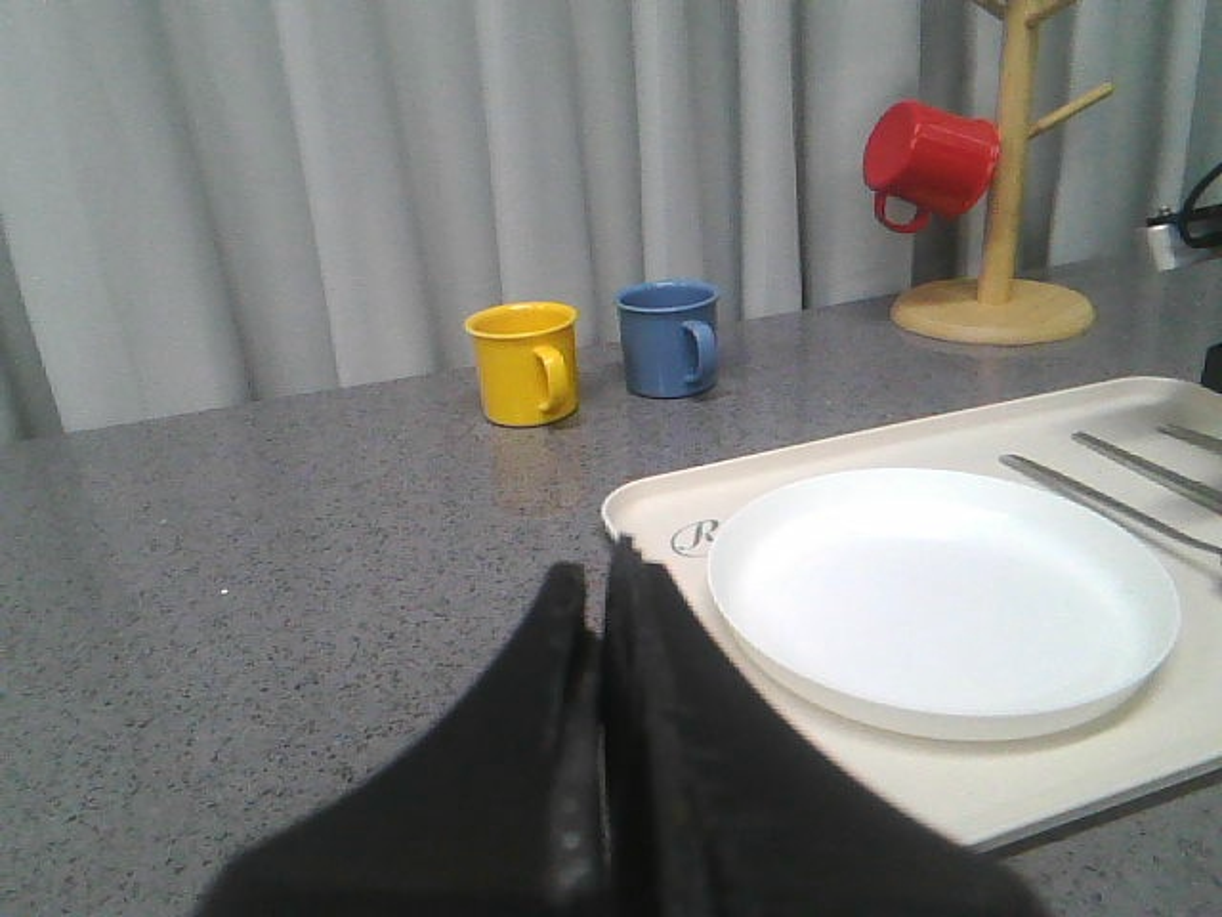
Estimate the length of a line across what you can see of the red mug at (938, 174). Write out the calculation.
Real size: about 9.4 cm
Edges: (865, 154), (986, 188)
Size in the image = sqrt((986 - 865)^2 + (188 - 154)^2) = 126 px
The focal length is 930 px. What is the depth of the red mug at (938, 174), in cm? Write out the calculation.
Depth = focal length * real size / size in the image = 930 * 9.4 / 126 = 69.4 cm
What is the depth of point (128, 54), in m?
0.62
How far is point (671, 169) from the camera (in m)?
0.75
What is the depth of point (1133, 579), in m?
0.39
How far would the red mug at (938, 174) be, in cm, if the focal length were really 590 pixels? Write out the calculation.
Depth = focal length * real size / size in the image = 590 * 9.4 / 126 = 44.0 cm
